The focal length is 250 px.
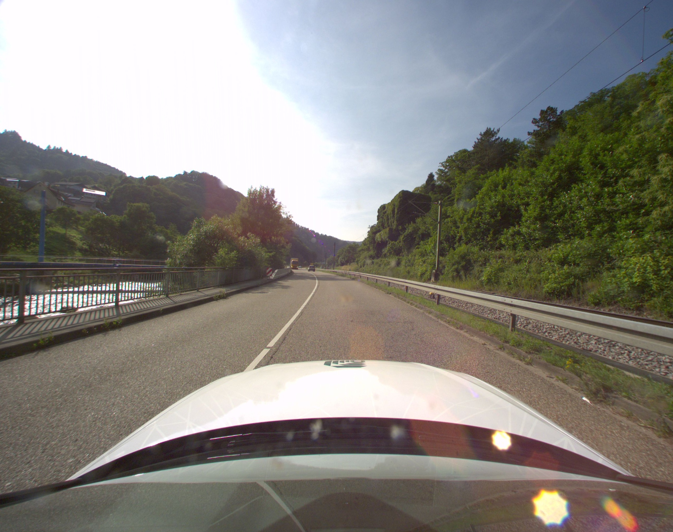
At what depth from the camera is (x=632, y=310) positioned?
8272 millimetres

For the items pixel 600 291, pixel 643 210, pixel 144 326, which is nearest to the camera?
pixel 144 326

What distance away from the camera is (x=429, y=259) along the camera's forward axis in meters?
26.4

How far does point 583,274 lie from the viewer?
10.6 metres

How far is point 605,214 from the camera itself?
505 inches

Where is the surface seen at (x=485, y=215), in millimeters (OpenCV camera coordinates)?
(12018, -4017, 21027)

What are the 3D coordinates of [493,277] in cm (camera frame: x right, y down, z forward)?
(930, 76, 1535)

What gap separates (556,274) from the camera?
36.9 ft

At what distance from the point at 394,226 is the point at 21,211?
274ft

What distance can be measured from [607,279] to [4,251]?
98394 mm

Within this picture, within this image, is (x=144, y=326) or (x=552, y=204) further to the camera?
(x=552, y=204)

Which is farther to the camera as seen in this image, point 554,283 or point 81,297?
point 554,283

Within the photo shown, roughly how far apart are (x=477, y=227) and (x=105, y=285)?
2328 cm

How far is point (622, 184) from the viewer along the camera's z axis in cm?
1215

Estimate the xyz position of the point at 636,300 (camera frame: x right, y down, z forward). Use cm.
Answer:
(965, 117, 824)

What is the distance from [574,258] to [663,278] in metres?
3.53

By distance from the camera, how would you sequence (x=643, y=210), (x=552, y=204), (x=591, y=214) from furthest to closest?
(x=552, y=204)
(x=591, y=214)
(x=643, y=210)

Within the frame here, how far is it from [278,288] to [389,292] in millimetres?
7786

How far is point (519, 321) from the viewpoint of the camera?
22.0ft

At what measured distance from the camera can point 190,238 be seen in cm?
2053

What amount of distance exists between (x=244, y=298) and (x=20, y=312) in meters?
6.95

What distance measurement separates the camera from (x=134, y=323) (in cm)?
674
